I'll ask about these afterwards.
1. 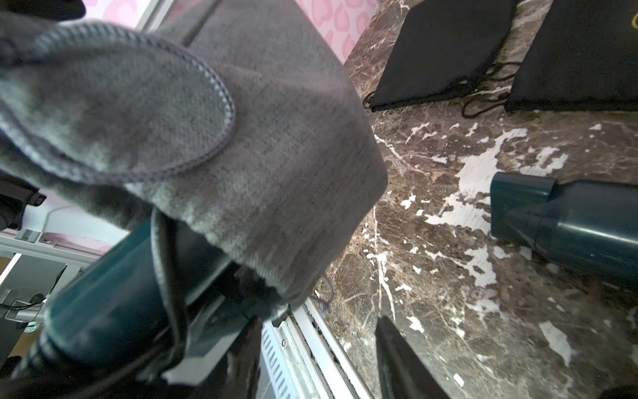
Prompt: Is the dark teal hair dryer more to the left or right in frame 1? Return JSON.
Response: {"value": "right"}

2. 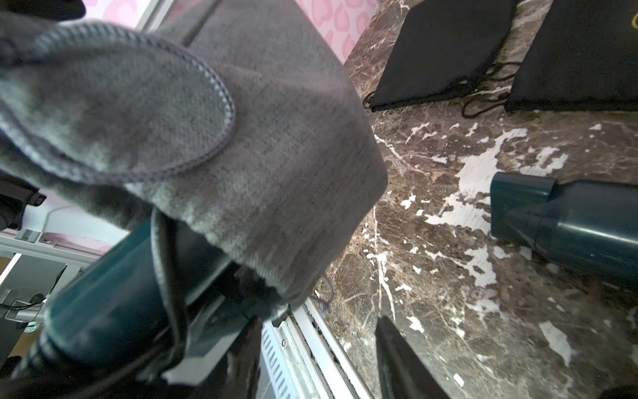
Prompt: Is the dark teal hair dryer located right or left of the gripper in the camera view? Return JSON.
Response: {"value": "right"}

